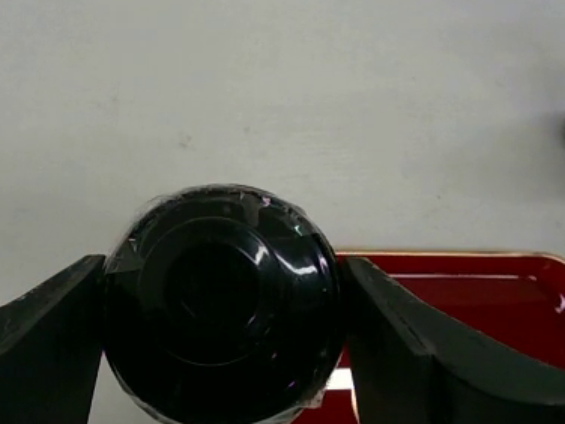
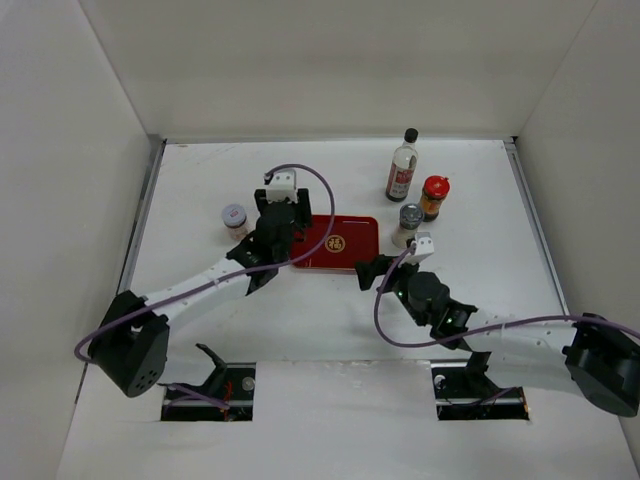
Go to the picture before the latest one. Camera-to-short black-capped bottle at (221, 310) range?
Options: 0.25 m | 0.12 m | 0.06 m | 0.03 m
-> 0.12 m
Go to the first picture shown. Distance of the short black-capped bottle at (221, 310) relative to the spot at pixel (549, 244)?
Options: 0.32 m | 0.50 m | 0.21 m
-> 0.32 m
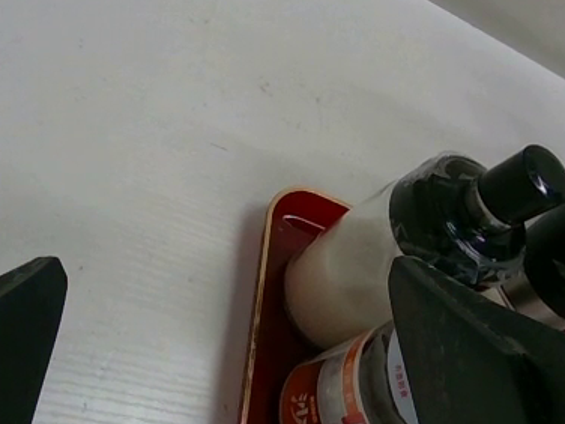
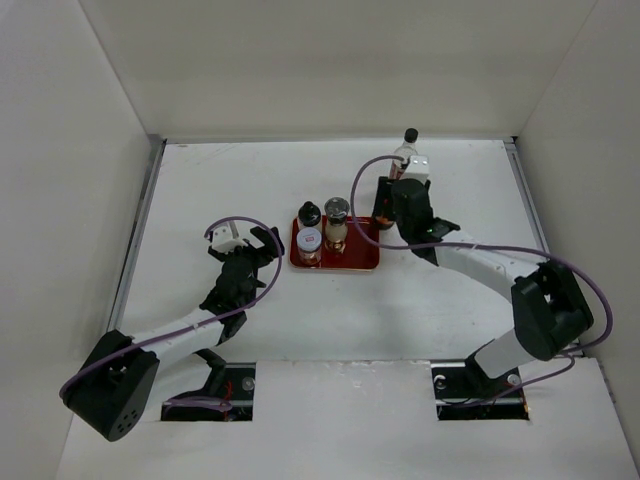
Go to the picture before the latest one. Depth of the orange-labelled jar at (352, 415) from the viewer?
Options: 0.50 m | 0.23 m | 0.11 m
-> 0.23 m
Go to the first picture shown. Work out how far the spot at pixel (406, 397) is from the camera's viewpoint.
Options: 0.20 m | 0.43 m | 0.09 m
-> 0.09 m
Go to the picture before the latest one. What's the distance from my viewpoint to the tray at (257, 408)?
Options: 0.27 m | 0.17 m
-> 0.27 m
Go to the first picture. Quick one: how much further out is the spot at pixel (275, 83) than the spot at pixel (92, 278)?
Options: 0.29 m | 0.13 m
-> 0.29 m
